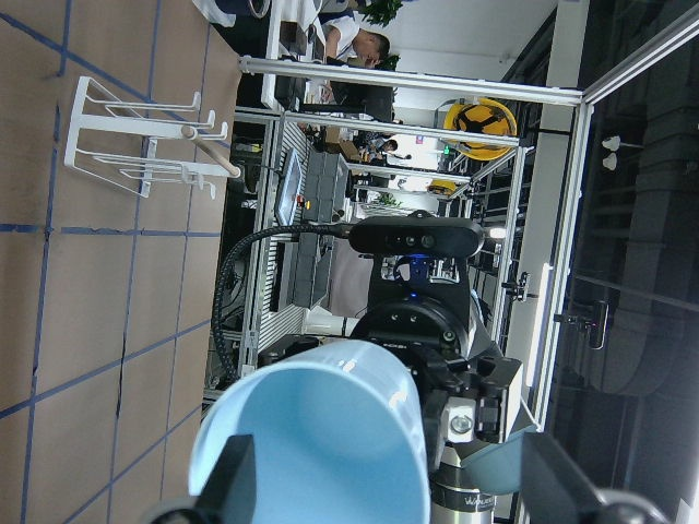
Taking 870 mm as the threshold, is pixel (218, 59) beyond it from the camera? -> yes
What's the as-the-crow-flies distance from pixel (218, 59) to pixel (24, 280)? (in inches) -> Looks like 30 in.
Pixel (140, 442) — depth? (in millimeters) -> I'd say 1057 mm.
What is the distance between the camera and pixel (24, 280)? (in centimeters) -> The depth is 65 cm.
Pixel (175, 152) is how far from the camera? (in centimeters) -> Close to 104 cm.
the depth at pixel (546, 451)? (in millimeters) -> Estimated at 131 mm.
